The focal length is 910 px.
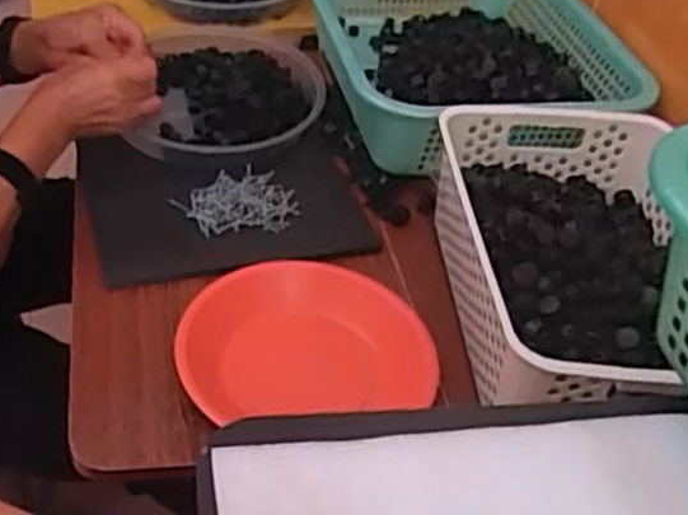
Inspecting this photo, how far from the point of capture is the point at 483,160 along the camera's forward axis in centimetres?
86.3

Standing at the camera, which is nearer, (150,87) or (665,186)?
(665,186)

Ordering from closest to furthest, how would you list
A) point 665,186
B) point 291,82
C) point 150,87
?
point 665,186 < point 150,87 < point 291,82

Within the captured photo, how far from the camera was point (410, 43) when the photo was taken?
44.32 inches

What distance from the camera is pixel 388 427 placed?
0.412 m

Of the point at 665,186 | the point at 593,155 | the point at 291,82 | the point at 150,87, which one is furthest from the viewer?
the point at 291,82

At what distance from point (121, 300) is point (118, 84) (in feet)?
0.613

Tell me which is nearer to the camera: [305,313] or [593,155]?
[305,313]

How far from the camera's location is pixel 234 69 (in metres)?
0.966

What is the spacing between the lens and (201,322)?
720 mm

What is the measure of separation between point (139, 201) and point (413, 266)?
10.23 inches

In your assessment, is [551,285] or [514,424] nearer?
[514,424]

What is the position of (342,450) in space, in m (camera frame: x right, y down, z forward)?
(-0.001, 0.083, 0.398)

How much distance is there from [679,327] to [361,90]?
0.497 metres

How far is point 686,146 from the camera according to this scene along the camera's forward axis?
42.7cm

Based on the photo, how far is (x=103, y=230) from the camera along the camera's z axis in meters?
0.803

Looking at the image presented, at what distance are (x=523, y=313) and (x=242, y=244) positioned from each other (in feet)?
0.846

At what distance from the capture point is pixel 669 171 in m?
0.413

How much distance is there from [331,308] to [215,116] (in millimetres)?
287

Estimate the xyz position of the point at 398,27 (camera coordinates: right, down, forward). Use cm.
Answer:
(6.7, -29.0, 116.2)

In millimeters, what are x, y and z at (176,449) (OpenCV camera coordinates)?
(-124, 142, 665)

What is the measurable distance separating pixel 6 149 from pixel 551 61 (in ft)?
2.024

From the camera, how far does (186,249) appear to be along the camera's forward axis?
0.795 metres
